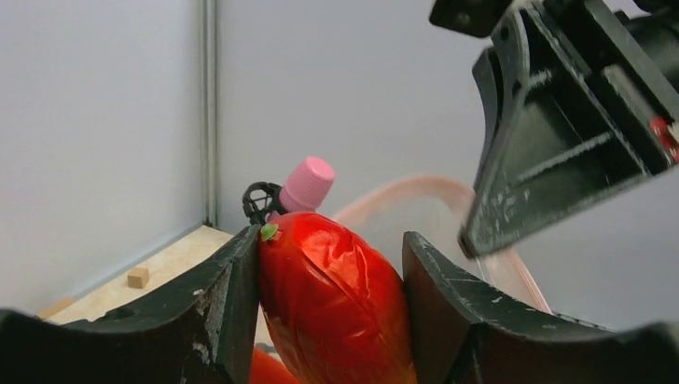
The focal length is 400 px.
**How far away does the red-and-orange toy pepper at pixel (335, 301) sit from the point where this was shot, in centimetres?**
11.4 centimetres.

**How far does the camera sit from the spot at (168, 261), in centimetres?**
75.3 centimetres.

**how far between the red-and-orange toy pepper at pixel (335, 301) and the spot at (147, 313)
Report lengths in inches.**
2.1 inches.

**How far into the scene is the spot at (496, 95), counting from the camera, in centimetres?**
21.1 centimetres.

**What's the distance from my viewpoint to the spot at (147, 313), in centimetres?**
7.3 centimetres.

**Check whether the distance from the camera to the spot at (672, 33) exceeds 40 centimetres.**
No.

